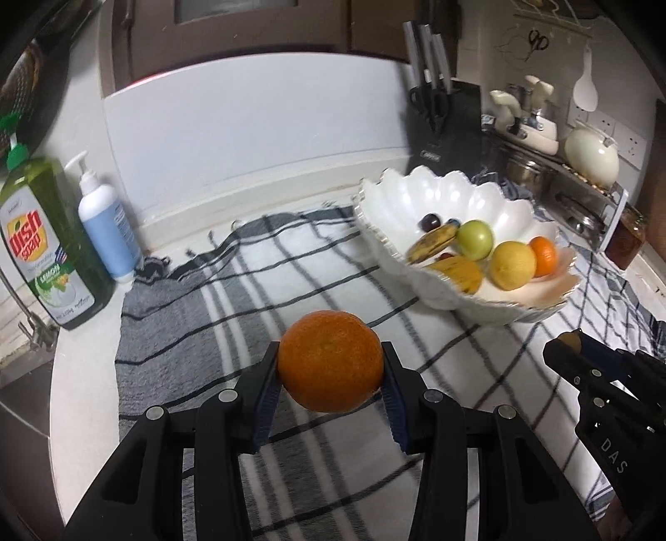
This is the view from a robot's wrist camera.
The large orange at (329,357) is where the black knife block at (456,149) has to end up. Which way does it move, left or right?
left
Is the black knife block at (456,149) to the left or right of the checked cloth at (327,476) in the image?
right
Seen from the camera, does the checked cloth at (327,476) appear closer or farther than the black knife block at (456,149)?
closer
Quick one: is the bowl at (389,207) farther from the lens than the checked cloth at (327,476), or closer?
farther
hey, quick one: if someone slid the large orange at (329,357) over to the checked cloth at (327,476), would it be getting closer to the camera or farther from it?
farther
In image coordinates, must the large orange at (329,357) move up or down to reach the black knife block at (456,149)?
up
Does the width of the large orange at (329,357) exceed 5.9 centimetres?
nope
Image question: is the black knife block at (456,149) up or down from the checked cloth at (327,476)?
up
